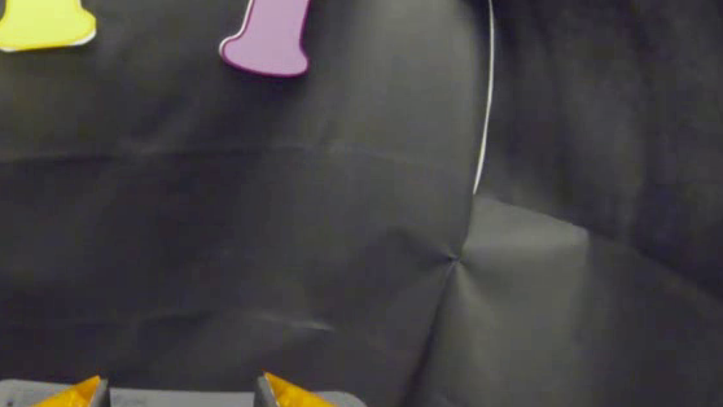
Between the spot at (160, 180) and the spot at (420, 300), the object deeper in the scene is the spot at (420, 300).
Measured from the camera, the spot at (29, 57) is 0.405 m away.
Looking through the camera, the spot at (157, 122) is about 0.536 m away.
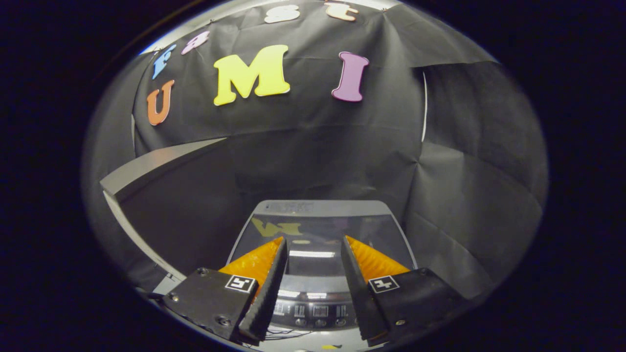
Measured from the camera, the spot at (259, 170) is 0.735 m away.
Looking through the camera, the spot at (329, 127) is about 0.672 m away.
